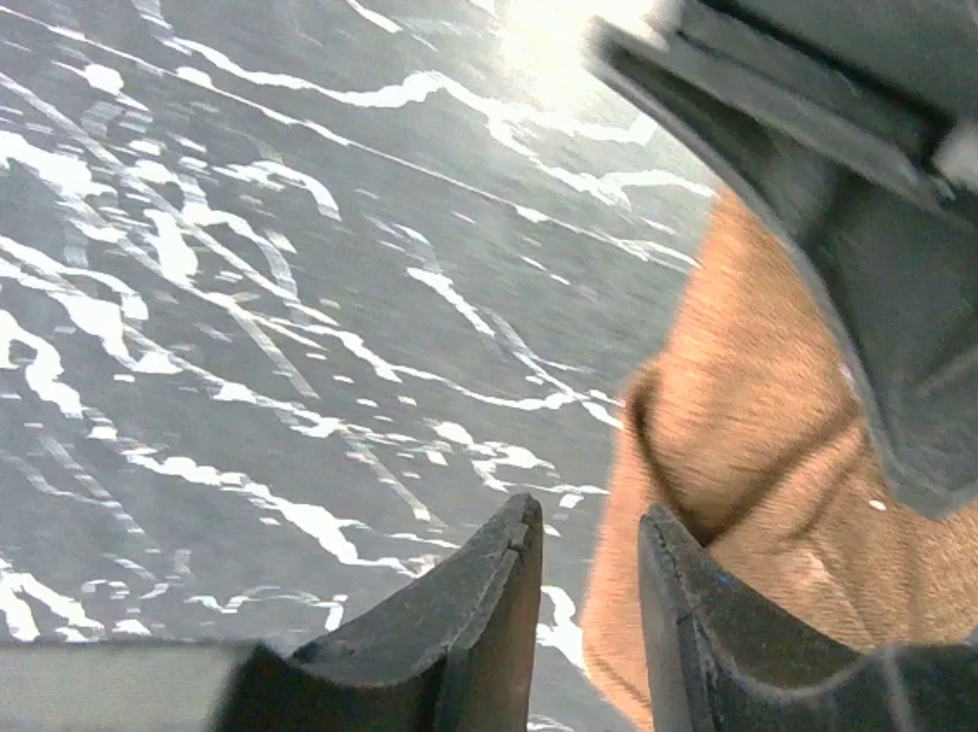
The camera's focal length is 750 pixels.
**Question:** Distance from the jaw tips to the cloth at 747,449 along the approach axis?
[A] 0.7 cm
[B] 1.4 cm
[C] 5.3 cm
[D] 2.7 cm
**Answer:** D

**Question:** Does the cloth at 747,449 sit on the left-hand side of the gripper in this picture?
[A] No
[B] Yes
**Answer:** A

